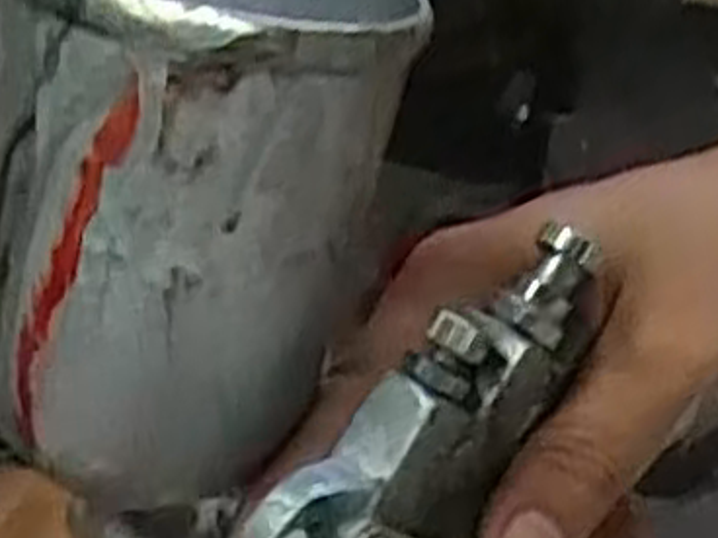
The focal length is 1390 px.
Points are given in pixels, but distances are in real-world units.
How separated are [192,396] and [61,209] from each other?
0.043 m

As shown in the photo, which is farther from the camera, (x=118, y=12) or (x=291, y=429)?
(x=291, y=429)

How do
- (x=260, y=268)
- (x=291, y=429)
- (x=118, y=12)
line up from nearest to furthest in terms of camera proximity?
1. (x=118, y=12)
2. (x=260, y=268)
3. (x=291, y=429)

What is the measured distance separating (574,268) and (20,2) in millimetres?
124

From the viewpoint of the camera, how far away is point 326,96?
0.795 ft

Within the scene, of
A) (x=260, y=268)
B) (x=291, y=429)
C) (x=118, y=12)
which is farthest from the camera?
(x=291, y=429)

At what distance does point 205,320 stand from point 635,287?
0.101 m

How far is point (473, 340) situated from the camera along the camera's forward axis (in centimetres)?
27.3

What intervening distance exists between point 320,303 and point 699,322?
89 mm

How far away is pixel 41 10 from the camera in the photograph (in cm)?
23.7

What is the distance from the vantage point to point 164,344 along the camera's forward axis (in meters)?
0.255

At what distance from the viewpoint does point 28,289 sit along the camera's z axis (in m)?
0.257

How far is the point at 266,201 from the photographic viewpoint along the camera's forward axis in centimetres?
24.6

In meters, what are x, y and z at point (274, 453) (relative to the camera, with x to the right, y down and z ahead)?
(-0.018, 0.038, 0.286)

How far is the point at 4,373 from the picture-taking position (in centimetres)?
26.8

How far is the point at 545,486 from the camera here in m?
0.292

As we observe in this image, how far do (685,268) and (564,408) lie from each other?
0.146ft

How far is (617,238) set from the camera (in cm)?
31.1

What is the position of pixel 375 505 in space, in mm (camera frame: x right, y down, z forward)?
(3, 45, 265)

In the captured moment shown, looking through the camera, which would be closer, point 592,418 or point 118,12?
point 118,12

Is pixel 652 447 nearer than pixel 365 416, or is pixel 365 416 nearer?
pixel 365 416

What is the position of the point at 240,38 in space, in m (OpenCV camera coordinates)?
(-0.020, -0.038, 0.231)
